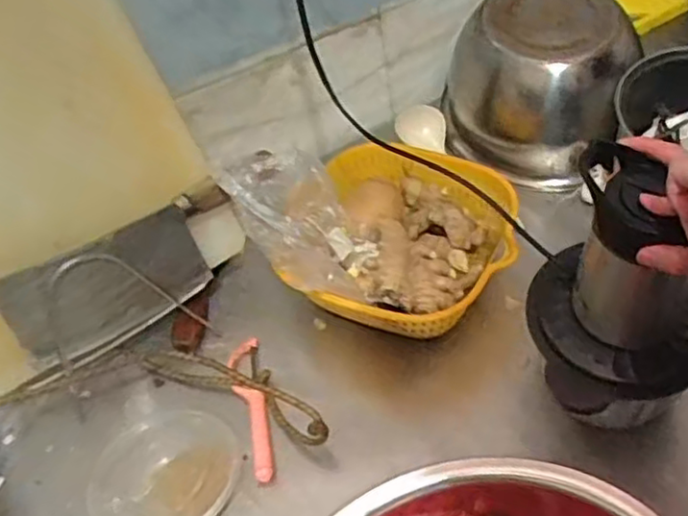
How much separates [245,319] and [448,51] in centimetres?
38.6

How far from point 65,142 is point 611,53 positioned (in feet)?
1.65

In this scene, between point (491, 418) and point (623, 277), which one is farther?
point (491, 418)

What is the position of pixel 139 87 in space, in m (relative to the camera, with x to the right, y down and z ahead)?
(-0.159, -0.140, 0.619)

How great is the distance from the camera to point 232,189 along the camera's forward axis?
1.911 ft

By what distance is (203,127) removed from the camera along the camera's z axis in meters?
0.76

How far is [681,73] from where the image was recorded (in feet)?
2.13

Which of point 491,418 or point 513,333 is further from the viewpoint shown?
point 513,333

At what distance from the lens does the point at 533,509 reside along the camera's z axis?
1.594ft

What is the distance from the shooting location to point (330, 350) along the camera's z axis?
0.68 meters

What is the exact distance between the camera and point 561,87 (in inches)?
26.91

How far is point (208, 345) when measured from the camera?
0.70 meters

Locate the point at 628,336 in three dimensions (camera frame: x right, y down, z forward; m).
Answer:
(0.227, 0.064, 0.508)

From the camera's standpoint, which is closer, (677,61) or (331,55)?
(677,61)

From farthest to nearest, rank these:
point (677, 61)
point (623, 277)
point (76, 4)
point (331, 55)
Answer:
1. point (331, 55)
2. point (677, 61)
3. point (76, 4)
4. point (623, 277)

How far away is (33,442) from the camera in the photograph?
0.66 m

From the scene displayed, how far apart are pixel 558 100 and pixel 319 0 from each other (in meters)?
0.27

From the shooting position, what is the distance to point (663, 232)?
0.43m

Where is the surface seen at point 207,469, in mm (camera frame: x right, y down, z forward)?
(-105, 176, 610)

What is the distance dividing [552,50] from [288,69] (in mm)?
277

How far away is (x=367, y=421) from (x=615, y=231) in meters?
0.29

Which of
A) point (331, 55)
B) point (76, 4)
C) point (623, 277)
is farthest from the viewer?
point (331, 55)

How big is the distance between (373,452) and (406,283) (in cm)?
15.2
